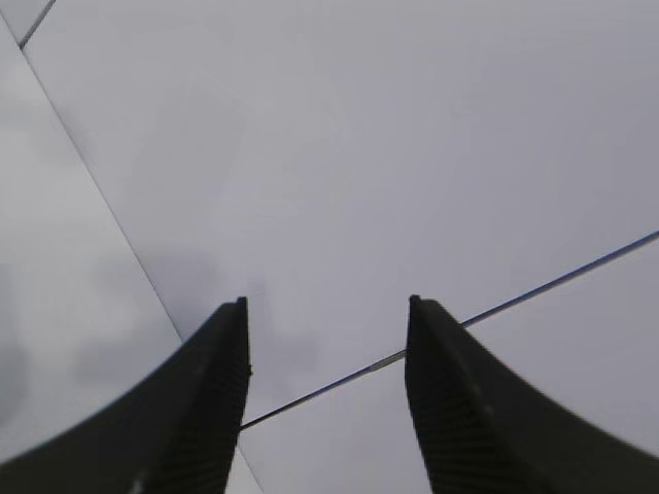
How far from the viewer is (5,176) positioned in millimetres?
405

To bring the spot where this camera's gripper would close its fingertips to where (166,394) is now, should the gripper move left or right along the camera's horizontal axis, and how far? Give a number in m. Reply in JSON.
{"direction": "left", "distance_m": 0.024}

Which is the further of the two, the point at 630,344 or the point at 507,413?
the point at 630,344

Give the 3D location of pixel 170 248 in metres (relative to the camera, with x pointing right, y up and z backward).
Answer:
(-0.136, -0.017, -0.428)

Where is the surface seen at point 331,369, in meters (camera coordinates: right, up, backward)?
(-0.001, -0.105, -0.375)

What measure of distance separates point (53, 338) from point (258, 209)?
0.562ft

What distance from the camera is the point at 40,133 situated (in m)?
0.456

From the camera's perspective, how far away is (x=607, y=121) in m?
0.289

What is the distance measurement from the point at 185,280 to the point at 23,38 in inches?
10.83

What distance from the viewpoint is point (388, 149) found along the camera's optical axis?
1.110 feet

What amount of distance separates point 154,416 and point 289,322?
0.316 m

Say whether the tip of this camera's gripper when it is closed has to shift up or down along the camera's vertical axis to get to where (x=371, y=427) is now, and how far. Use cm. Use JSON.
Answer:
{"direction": "down", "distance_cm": 11.9}

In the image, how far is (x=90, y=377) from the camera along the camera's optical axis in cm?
36.7

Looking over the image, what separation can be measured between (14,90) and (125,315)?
23.1cm

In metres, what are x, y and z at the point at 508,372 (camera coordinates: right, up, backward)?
(0.030, -0.024, -0.086)

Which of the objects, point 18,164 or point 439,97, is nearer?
point 439,97

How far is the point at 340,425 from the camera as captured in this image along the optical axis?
37.9cm

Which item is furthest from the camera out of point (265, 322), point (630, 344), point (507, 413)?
point (265, 322)

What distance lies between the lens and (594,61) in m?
0.288

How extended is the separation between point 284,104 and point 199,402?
303mm

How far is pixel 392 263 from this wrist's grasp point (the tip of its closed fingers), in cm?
22.4

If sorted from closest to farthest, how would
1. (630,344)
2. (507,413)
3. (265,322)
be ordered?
(507,413), (630,344), (265,322)

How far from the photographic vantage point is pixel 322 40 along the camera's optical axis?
343mm

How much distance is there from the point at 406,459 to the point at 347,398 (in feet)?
0.189

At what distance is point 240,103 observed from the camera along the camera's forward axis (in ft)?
1.226

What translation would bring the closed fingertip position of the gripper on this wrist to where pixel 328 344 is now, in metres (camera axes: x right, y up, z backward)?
(-0.001, -0.060, -0.252)

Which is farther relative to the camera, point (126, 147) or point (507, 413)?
point (126, 147)
